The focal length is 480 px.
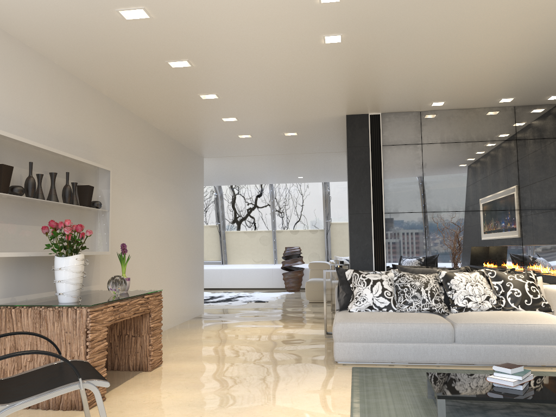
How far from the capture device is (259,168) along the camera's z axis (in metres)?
10.4

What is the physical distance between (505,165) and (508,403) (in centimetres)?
339

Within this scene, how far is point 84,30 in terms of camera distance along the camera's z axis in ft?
12.6

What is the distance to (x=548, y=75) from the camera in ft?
16.4

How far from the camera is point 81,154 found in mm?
4893

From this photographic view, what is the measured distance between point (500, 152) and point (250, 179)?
688 cm

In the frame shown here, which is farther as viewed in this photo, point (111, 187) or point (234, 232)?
point (234, 232)

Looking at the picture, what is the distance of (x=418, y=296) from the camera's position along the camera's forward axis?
5.17 metres

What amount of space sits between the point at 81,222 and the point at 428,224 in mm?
4046

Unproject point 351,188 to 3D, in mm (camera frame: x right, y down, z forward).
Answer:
(948, -257, 6247)

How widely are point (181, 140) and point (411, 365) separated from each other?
16.0ft

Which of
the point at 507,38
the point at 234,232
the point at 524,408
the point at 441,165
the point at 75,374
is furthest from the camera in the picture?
the point at 234,232

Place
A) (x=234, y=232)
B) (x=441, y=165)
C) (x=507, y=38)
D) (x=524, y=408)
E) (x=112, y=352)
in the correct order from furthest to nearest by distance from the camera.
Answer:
(x=234, y=232)
(x=441, y=165)
(x=112, y=352)
(x=507, y=38)
(x=524, y=408)

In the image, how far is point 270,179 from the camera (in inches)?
476

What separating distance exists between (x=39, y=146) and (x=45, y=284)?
1223 mm

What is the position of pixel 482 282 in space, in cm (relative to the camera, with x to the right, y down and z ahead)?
(224, 81, 528)

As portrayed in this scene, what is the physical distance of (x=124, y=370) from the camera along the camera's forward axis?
4627 mm

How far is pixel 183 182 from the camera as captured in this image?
7.95 m

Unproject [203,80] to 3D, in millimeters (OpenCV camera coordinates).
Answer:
(-772, -1328, 4979)

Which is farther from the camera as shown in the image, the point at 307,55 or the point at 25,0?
the point at 307,55

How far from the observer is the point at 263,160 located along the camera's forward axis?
9.52 meters

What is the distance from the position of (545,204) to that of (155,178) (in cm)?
509
